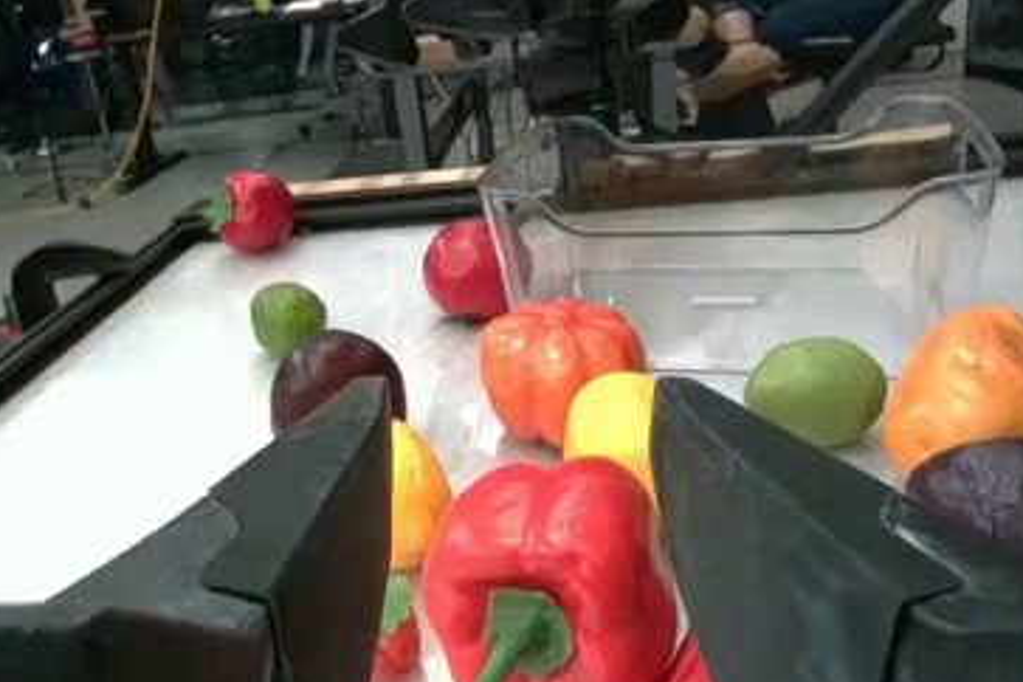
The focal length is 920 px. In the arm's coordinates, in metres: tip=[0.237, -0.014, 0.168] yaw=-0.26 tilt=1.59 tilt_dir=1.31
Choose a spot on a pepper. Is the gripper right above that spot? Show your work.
Pepper: at (536, 579)
Where the gripper would land: below the image
Offset right in the image ~ 0.006 m
Offset up in the image ~ 0.127 m
Image right, in the arm's axes = (cos(yaw), sin(yaw)) = (cos(-0.26), sin(-0.26)) = (0.966, -0.257)
Image up, in the arm's axes = (-sin(yaw), cos(yaw)) = (0.257, 0.966)
Move = offset right * image right + offset up * image up = 0.006 * (0.966, -0.257) + 0.127 * (0.257, 0.966) = (0.038, 0.121) m
New position = tip + move = (0.237, -0.014) + (0.038, 0.121) = (0.275, 0.107) m
Distance to move = sqrt(0.038**2 + 0.121**2) = 0.127 m
Lined up (within 0.02 m)? 0.127 >= 0.02, so no
